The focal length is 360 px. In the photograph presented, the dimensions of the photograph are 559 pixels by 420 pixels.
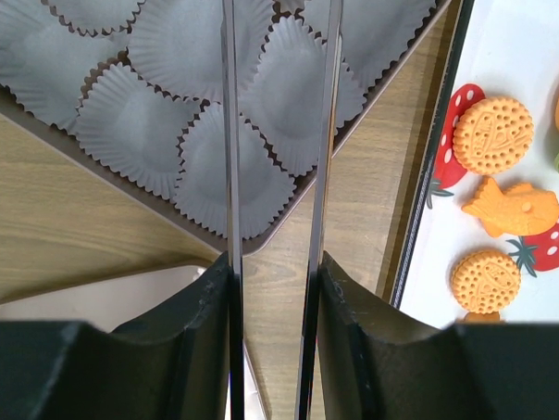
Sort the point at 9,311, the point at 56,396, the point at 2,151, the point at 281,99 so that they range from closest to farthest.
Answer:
the point at 56,396, the point at 281,99, the point at 2,151, the point at 9,311

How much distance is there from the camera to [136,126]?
0.207 m

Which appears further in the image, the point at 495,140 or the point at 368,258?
the point at 368,258

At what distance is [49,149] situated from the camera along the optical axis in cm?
23.6

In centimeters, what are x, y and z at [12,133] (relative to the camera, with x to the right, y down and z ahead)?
(-17.3, -5.0, 23.2)

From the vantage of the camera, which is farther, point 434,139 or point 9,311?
point 9,311

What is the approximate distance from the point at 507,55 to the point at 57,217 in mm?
310

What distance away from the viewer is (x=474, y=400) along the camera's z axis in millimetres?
33

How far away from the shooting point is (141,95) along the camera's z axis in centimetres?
20.2

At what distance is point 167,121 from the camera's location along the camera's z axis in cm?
20.6

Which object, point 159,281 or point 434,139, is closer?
point 434,139

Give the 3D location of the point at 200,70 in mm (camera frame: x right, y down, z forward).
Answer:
(-43, -76, 198)

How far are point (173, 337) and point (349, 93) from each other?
16.5 centimetres

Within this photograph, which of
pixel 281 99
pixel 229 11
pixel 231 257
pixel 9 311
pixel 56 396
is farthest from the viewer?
pixel 9 311

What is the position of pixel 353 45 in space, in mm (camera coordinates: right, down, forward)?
(43, -95, 211)

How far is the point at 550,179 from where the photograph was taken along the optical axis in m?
0.244

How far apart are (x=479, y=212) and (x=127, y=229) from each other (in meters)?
0.241

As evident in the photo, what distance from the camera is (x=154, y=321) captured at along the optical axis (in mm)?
79

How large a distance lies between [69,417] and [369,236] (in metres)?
0.237

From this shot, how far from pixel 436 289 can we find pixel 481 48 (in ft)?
0.538

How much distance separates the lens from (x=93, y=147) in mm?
203

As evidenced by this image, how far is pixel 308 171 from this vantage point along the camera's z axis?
210mm

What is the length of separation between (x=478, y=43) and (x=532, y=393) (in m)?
0.238
